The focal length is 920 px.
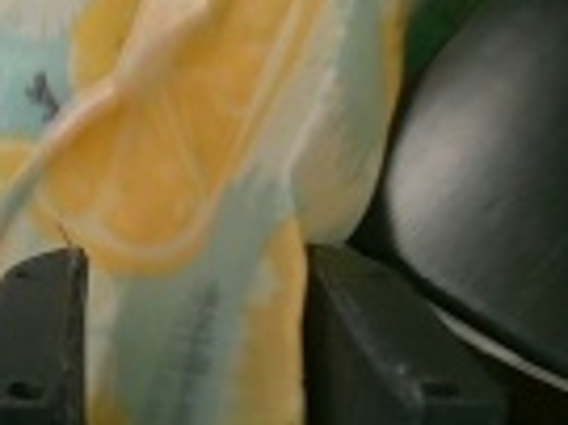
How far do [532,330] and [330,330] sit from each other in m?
0.04

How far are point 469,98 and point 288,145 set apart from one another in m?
0.05

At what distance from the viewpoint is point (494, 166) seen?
13.4 centimetres

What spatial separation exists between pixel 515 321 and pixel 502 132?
2.8 centimetres

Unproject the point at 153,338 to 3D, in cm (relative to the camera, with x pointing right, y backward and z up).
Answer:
(-1.4, -9.7, -1.4)

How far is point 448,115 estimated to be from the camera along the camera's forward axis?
0.432 ft

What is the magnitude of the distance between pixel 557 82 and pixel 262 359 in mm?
70

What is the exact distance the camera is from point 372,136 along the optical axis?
0.11 m

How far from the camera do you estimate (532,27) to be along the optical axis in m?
0.14

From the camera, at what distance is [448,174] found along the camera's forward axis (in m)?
0.12

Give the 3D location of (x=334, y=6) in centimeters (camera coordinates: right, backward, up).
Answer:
(0.5, -11.6, 2.5)

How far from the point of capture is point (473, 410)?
0.08 meters

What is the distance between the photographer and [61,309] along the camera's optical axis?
0.09m

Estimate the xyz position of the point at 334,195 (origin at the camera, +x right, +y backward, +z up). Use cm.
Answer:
(0.5, -10.5, 0.2)

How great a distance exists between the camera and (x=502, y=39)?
0.469ft

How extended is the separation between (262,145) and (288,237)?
10mm

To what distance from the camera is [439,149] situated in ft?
0.40
